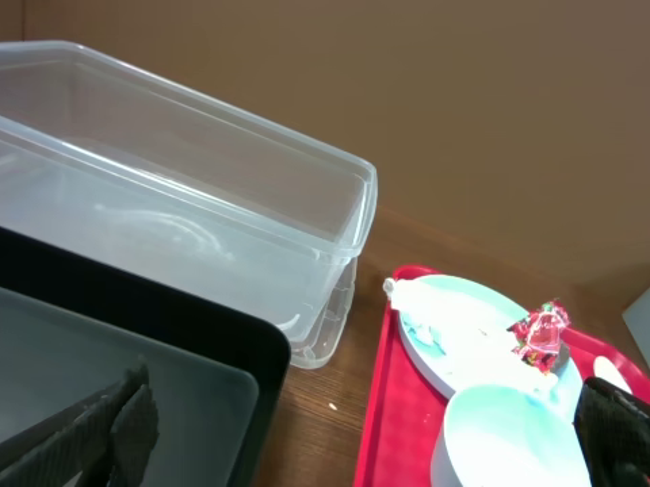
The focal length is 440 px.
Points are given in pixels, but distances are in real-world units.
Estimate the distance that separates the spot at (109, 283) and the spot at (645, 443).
29.4 cm
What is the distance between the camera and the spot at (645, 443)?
6.7 cm
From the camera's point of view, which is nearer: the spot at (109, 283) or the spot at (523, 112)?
the spot at (109, 283)
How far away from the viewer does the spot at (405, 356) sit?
36.6 cm
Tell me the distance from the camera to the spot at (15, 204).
37.1 cm
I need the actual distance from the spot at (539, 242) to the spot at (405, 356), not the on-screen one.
33.7 cm
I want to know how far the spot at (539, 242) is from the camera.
59.0 cm
